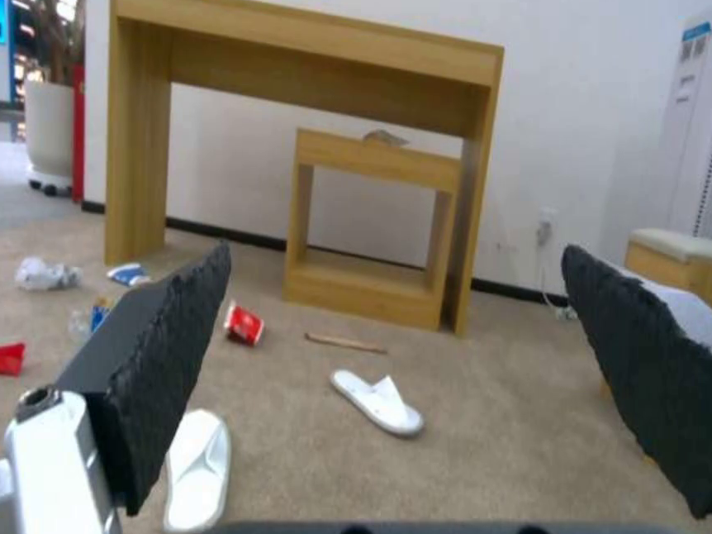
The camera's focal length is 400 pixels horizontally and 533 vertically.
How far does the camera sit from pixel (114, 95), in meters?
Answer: That's 1.414 meters.
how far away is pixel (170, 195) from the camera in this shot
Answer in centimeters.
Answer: I'd estimate 211.1 centimeters.
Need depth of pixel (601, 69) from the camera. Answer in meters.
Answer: Depth: 1.900 meters.
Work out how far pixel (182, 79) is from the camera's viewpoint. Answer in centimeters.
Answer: About 175.6 centimeters.
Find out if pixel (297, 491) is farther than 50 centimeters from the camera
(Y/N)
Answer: Y
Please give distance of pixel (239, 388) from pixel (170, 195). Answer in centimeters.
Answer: Close to 145.0 centimeters.
